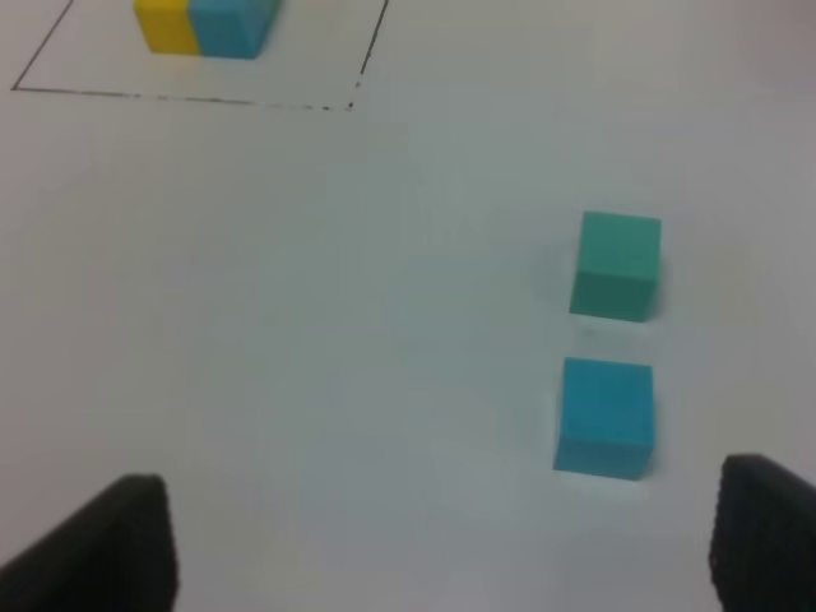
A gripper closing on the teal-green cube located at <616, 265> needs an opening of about 3.9 cm.
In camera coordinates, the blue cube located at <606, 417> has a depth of 33.9 cm.
